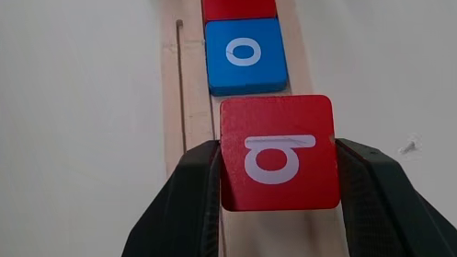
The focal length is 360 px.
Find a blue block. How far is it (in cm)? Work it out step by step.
Position in the image: (246, 62)
Edges: (207, 59), (284, 54)
Size in the image = √((284 − 207)² + (59 − 54)²) = 77 px
Physical size ≈ 2.8 cm
Distance = focal length × physical size ÷ size in the image = 360 × 2.8 ÷ 77 = 13.1 cm
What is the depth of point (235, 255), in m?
0.119
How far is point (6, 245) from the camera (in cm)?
12.1
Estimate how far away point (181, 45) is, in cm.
14.2
